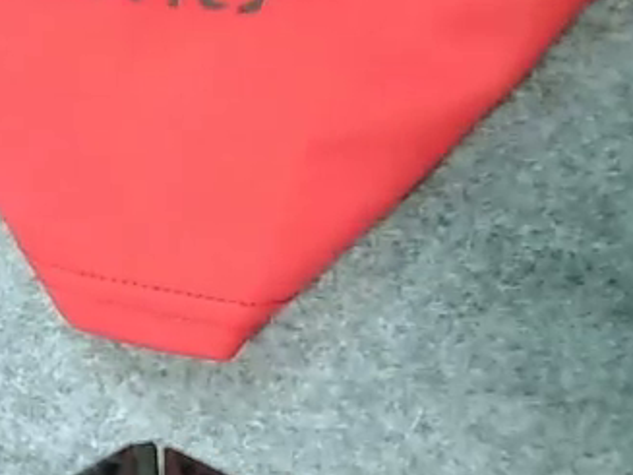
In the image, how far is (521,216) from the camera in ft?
0.657

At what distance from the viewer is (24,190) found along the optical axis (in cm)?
19.7

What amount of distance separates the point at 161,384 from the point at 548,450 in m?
0.092

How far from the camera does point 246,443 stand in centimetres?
21.0

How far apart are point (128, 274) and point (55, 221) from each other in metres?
0.021

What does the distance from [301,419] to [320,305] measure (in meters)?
0.028

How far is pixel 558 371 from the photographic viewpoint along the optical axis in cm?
20.0

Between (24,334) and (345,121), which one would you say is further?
(24,334)

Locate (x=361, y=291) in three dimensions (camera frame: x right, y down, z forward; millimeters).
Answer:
(10, 13, 206)

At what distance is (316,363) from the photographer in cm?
20.7

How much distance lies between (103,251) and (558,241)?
0.101 metres

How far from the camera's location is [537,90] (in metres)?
0.200

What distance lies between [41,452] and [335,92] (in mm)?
118

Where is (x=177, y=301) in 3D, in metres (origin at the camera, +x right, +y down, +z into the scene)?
(-0.031, 0.014, 0.195)

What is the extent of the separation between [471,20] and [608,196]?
0.049 meters

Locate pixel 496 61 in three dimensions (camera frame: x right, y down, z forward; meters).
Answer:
(0.036, -0.035, 0.186)

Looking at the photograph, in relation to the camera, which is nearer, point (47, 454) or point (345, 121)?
point (345, 121)

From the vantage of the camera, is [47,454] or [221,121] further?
[47,454]

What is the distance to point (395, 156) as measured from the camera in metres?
0.191

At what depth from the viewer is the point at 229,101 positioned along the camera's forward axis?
0.192m

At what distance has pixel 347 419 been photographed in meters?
0.207
